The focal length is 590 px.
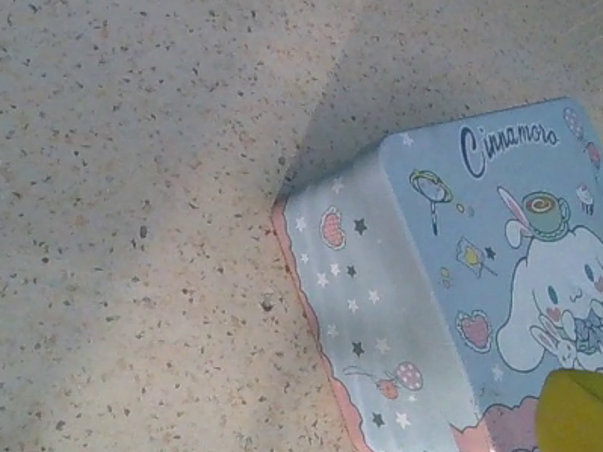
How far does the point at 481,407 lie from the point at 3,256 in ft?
0.57

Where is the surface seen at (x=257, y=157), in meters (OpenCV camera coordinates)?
(-0.022, -0.033, 0.283)

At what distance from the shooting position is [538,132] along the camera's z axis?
0.29 meters

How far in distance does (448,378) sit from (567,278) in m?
0.09

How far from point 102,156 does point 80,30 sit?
5.9 centimetres

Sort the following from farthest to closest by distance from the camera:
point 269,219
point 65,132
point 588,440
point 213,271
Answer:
point 269,219 → point 213,271 → point 65,132 → point 588,440

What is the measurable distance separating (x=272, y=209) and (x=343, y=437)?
0.11 metres

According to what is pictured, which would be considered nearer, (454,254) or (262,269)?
(454,254)

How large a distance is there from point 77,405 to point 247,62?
181 mm

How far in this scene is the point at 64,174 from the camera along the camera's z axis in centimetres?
22.1

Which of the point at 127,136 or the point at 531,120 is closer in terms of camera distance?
the point at 127,136

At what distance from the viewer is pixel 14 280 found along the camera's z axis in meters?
0.20

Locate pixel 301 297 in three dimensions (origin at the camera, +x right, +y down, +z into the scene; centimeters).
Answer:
(-0.1, 3.2, 27.5)

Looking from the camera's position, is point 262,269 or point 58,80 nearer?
point 58,80

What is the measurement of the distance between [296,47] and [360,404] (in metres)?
0.19

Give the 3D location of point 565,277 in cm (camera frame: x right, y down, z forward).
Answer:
(11.4, 2.2, 27.1)

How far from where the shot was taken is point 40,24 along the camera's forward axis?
0.23 metres

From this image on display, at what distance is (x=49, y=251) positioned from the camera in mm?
211

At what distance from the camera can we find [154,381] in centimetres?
22.3

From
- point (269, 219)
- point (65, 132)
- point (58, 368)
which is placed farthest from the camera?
point (269, 219)

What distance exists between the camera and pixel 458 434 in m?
0.22

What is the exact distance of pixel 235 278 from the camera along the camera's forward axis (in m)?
0.26

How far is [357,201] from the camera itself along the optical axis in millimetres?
234
